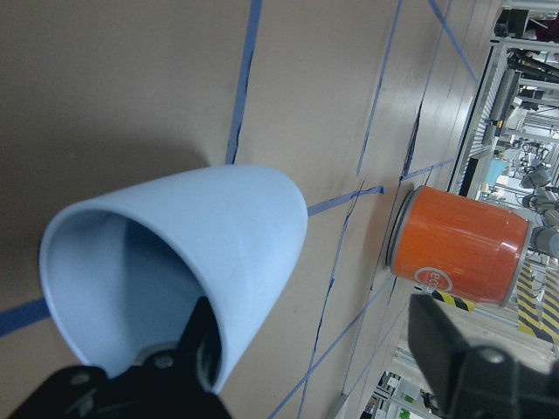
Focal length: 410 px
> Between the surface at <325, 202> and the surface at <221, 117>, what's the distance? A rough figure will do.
around 19 cm
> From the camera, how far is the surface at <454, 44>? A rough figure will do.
around 71 cm
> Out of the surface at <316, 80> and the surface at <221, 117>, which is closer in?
the surface at <221, 117>
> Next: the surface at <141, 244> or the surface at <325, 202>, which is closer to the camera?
the surface at <141, 244>
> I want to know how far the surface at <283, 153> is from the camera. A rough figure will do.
around 29 cm
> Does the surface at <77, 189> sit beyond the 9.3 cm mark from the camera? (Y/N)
Y
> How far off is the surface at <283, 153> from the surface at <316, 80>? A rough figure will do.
around 6 cm
